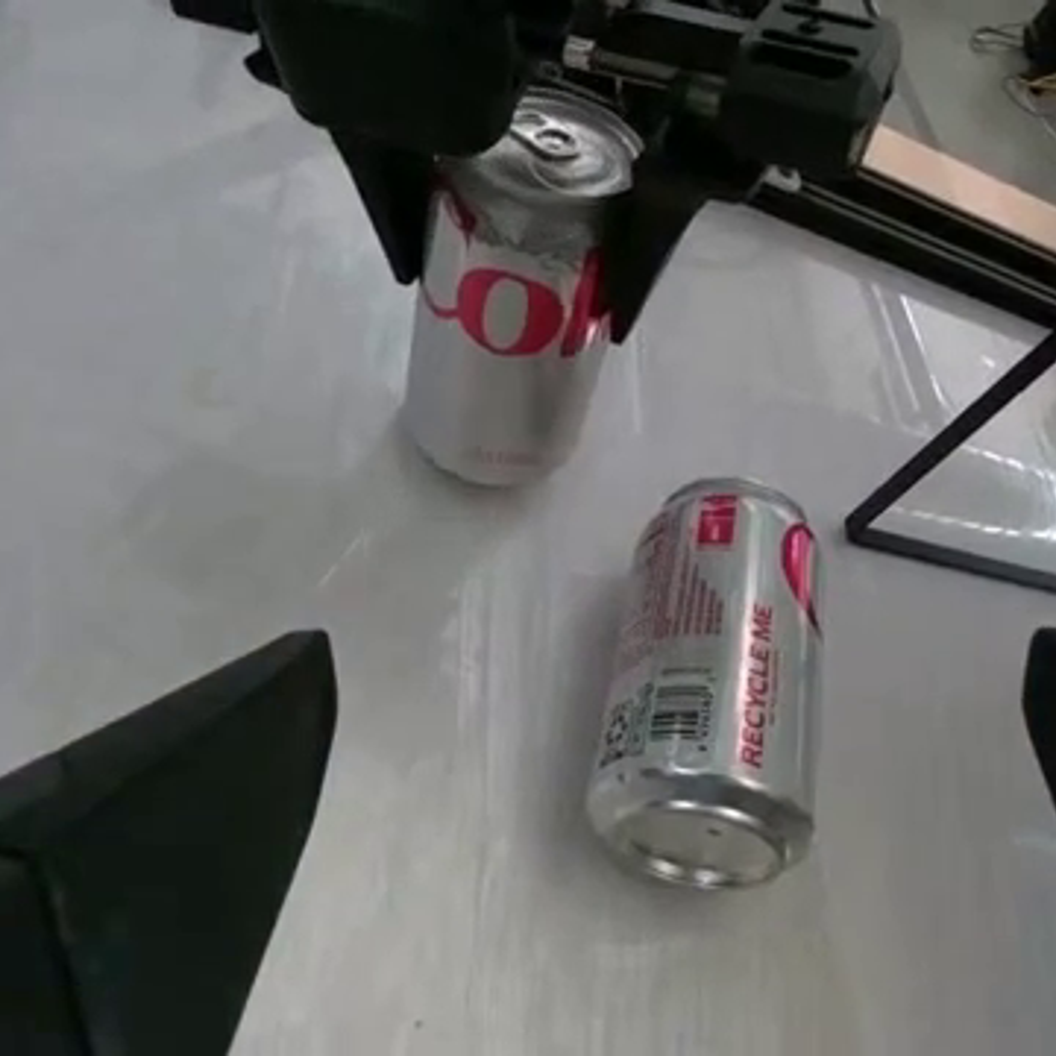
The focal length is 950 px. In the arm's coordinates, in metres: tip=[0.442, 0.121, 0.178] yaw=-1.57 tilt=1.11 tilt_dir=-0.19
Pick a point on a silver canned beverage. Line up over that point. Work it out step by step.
Silver canned beverage: pixel (699, 793)
Where the gripper would land: (375, 1035)
Offset right in the image ≈ 0.067 m
Offset up in the image ≈ 0.052 m
Image right, in the arm's axes = (cos(yaw), sin(yaw)) = (cos(-1.57), sin(-1.57)) = (0.001, -1.000)
Image up, in the arm's axes = (-sin(yaw), cos(yaw)) = (1.000, 0.001)
Move = offset right × image right + offset up × image up = 0.067 × (0.001, -1.000) + 0.052 × (1.000, 0.001) = (0.052, -0.067) m
Target = tip + move = (0.442, 0.121) + (0.052, -0.067) = (0.494, 0.054) m
Length of the move = √(0.052² + (-0.067)²) = 0.085 m
Lined up before the move (within 0.02 m)? 0.085 ≥ 0.02, so no
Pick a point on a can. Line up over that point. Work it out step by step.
Can: pixel (511, 338)
Where the gripper would land: (375, 1035)
Offset right in the image ≈ -0.003 m
Offset up in the image ≈ 0.170 m
Image right, in the arm's axes = (cos(yaw), sin(yaw)) = (cos(-1.57), sin(-1.57)) = (0.001, -1.000)
Image up, in the arm's axes = (-sin(yaw), cos(yaw)) = (1.000, 0.001)
Move = offset right × image right + offset up × image up = -0.003 × (0.001, -1.000) + 0.170 × (1.000, 0.001) = (0.170, 0.003) m
Target = tip + move = (0.442, 0.121) + (0.170, 0.003) = (0.612, 0.124) m
Length of the move = √(0.170² + 0.003²) = 0.170 m
Lined up before the move (within 0.02 m)? 0.170 ≥ 0.02, so no
